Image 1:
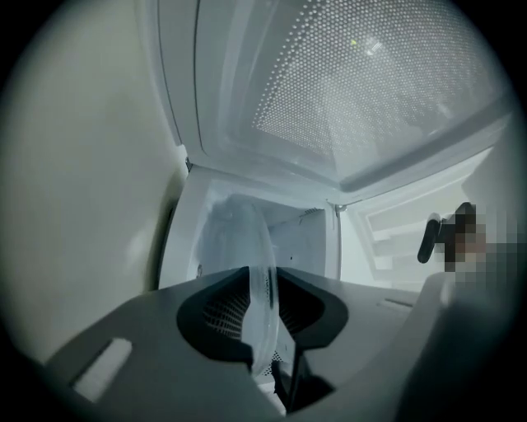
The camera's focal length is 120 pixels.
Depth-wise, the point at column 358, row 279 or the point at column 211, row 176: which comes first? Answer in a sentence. Weighing the point at column 358, row 279 against the point at column 211, row 176 for camera distance, the nearer is the point at column 211, row 176.
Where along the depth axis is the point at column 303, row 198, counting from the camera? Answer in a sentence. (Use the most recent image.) The distance between the camera and the point at column 303, row 198 comes out to 17.0 cm.
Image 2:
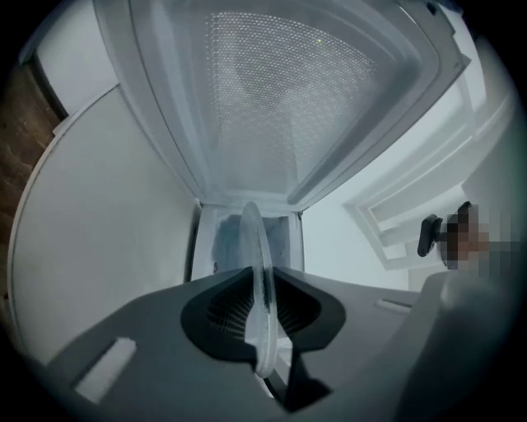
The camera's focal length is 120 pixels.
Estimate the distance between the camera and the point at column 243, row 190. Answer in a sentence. The point at column 243, row 190 has a depth from the camera of 21.4 cm.
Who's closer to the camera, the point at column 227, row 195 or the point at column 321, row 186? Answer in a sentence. Looking at the point at column 227, row 195 and the point at column 321, row 186, what sits nearer the lens is the point at column 321, row 186.
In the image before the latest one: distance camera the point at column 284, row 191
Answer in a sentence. The point at column 284, row 191 sits 15.7 cm from the camera.
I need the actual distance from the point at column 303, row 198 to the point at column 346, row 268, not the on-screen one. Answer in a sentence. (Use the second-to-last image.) The real-world distance between the point at column 303, row 198 and the point at column 346, row 268 is approximately 72.8 cm.
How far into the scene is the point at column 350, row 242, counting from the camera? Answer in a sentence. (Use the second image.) The point at column 350, row 242 has a depth from the camera of 70.3 cm.
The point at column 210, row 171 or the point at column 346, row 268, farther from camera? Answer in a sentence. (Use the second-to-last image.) Looking at the point at column 210, row 171 and the point at column 346, row 268, the one further back is the point at column 346, row 268.
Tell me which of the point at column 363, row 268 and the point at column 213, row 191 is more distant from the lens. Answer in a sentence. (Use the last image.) Looking at the point at column 363, row 268 and the point at column 213, row 191, the one further back is the point at column 363, row 268.
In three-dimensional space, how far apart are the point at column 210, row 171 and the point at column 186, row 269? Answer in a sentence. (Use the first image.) The estimated distance from the point at column 186, row 269 to the point at column 210, row 171 is 10.6 cm.
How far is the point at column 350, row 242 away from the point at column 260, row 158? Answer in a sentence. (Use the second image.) Going straight from the point at column 350, row 242 to the point at column 260, row 158 covers 84.8 cm.
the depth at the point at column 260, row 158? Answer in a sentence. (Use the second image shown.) Along the camera's viewing axis, the point at column 260, row 158 is 15.0 cm out.
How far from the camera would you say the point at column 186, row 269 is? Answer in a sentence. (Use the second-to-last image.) The point at column 186, row 269 appears at a camera distance of 10.2 cm.
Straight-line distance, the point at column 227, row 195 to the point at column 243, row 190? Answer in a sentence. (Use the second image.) Going straight from the point at column 227, row 195 to the point at column 243, row 190 covers 3.4 cm.
